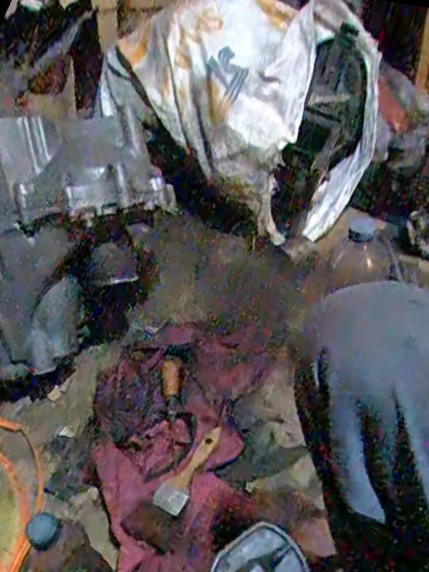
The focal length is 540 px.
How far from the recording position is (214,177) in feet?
3.472

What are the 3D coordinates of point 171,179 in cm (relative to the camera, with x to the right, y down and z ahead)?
(-8.9, -21.9, 111.6)

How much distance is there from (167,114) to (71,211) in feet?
1.304

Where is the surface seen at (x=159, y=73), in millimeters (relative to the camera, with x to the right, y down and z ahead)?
(-109, -416, 1070)

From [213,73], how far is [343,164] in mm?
312

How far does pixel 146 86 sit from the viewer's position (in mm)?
1088

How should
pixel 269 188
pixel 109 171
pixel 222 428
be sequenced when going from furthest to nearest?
pixel 269 188, pixel 222 428, pixel 109 171

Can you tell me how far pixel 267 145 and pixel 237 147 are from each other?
0.183ft

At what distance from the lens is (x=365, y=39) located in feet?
3.175

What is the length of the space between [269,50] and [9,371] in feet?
2.488

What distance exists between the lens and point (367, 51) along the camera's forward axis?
0.976 metres

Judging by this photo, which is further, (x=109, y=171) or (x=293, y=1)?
(x=293, y=1)

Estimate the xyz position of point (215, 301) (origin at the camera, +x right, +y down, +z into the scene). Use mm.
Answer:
(2, 27, 941)

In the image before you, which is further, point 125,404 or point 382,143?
point 382,143

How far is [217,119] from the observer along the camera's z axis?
1.005m

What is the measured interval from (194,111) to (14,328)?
0.517 metres

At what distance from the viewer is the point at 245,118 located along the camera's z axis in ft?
3.238

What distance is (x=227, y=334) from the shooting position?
908mm

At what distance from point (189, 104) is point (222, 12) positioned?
23.4 cm

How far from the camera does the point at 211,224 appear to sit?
1117 millimetres

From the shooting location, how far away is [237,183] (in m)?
1.033

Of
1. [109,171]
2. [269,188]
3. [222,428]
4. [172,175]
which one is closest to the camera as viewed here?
[109,171]

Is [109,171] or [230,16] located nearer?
[109,171]
